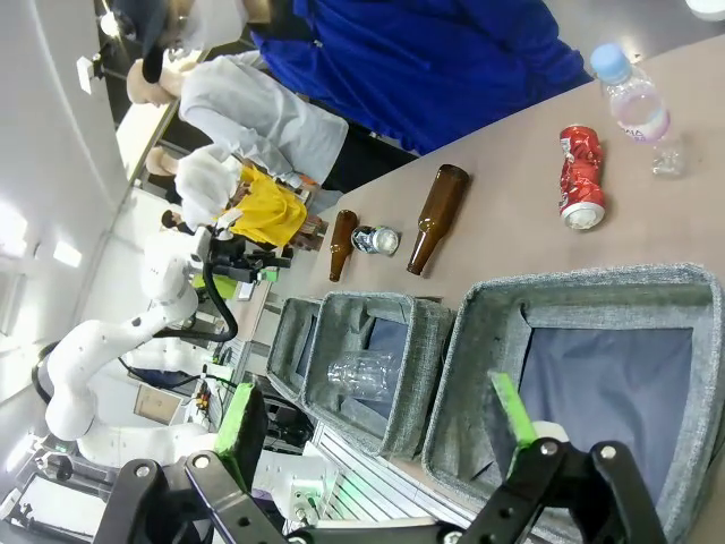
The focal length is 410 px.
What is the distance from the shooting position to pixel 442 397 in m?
0.430

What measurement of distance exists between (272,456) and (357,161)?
3.278ft

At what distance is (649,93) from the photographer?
0.283 metres

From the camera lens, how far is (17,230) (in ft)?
7.508

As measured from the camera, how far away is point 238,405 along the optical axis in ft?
0.400

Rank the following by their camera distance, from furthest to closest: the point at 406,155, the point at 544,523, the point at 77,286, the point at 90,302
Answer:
the point at 90,302 > the point at 77,286 > the point at 406,155 > the point at 544,523

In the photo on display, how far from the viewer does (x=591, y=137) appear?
42.1 centimetres

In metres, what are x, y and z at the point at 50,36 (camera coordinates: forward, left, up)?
(1.782, 2.057, 1.596)

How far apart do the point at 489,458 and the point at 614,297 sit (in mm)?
224

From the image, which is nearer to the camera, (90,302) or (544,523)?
(544,523)

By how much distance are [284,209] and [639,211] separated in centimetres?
244.3

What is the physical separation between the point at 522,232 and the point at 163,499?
52.8 centimetres

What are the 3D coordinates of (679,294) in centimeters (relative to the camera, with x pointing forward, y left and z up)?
(26.8, -26.1, -1.2)

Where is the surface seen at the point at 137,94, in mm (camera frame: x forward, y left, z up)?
(1203, 796, 653)

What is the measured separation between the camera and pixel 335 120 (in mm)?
1398

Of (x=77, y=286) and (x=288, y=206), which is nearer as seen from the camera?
(x=288, y=206)

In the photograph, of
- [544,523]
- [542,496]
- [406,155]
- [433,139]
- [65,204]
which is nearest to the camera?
[542,496]

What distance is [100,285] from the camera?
5.020 m

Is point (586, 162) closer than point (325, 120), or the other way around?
point (586, 162)

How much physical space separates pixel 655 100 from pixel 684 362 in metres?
0.237

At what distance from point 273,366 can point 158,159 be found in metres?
1.978

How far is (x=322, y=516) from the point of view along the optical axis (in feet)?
3.039

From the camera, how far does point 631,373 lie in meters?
0.316
